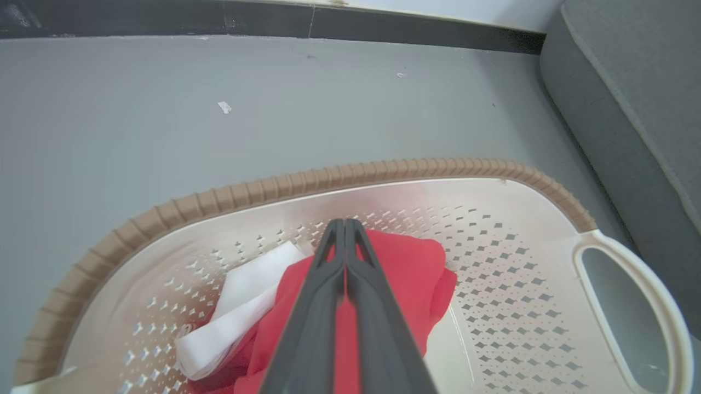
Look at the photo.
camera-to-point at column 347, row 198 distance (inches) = 5.7
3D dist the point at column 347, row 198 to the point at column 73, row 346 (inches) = 4.9
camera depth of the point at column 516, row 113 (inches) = 18.1
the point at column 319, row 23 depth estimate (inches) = 14.3
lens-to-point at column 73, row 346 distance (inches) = 3.5
